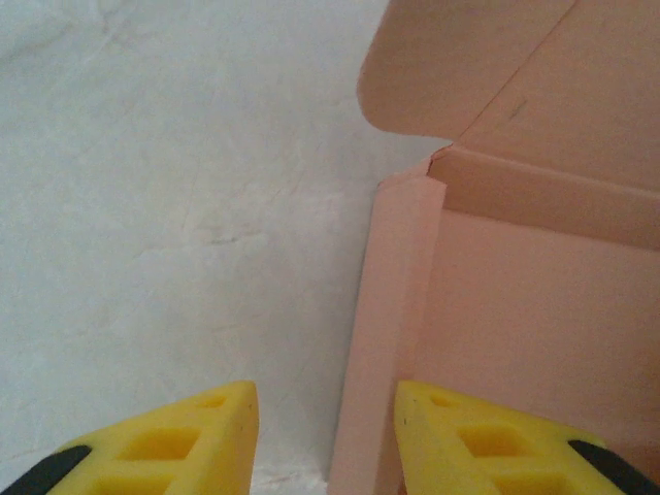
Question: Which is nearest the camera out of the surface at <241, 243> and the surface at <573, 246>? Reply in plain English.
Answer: Looks like the surface at <241, 243>.

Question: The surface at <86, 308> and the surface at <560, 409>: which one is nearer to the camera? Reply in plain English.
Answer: The surface at <86, 308> is closer to the camera.

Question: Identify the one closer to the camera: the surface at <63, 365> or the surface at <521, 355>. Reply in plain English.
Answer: The surface at <63, 365> is nearer the lens.

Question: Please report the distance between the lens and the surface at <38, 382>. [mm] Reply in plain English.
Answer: Depth: 119 mm.

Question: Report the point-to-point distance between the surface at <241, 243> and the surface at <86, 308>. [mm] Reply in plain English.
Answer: Close to 50 mm.

